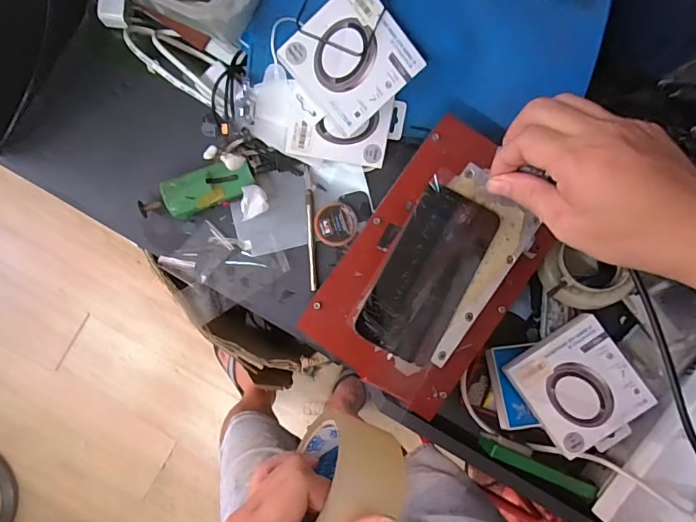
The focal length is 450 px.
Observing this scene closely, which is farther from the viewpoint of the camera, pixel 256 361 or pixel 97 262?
pixel 97 262

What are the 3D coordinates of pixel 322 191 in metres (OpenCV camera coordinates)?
(-0.030, -0.080, 0.520)

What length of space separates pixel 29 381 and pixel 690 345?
4.844ft

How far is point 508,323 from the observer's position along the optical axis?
1.758 ft

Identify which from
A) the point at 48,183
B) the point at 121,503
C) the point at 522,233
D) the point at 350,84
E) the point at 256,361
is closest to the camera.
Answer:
the point at 522,233

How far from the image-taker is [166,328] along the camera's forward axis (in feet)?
4.11

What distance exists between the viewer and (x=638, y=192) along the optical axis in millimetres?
270

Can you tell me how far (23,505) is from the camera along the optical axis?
1.21 meters

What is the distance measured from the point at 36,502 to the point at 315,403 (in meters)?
0.83

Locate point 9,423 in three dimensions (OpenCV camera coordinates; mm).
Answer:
(-959, 459, 1209)

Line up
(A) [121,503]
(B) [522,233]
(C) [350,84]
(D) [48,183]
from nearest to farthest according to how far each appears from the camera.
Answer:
(B) [522,233]
(C) [350,84]
(D) [48,183]
(A) [121,503]

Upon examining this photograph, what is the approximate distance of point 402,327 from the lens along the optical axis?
382 millimetres

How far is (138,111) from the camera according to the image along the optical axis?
502 mm

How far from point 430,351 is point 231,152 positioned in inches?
11.30

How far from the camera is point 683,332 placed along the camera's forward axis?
0.50 m

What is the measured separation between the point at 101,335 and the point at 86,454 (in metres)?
0.34

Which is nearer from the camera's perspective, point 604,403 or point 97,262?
point 604,403

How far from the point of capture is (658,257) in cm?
27.9

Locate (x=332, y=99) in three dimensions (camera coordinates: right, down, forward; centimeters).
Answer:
(-1.7, -15.8, 43.9)

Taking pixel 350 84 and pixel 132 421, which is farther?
pixel 132 421

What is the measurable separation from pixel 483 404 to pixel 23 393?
1.30 meters

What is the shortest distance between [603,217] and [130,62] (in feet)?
1.61

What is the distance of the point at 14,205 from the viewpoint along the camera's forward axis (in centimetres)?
122.2
